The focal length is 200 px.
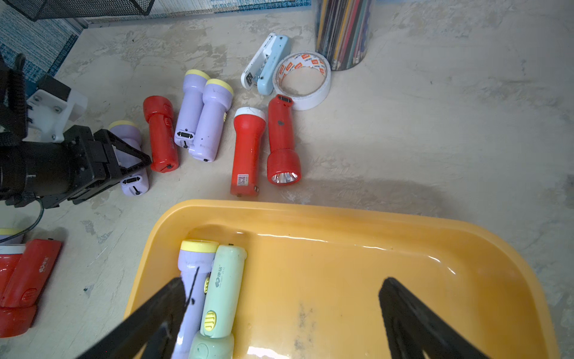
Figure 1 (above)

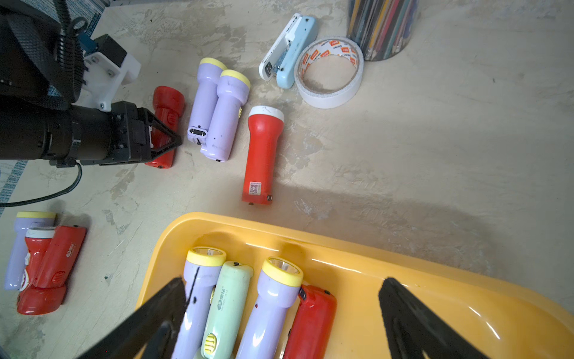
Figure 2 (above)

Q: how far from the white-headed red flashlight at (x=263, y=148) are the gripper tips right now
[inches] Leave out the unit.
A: 7.3
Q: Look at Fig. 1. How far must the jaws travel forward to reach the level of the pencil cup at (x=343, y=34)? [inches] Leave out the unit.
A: 10.7
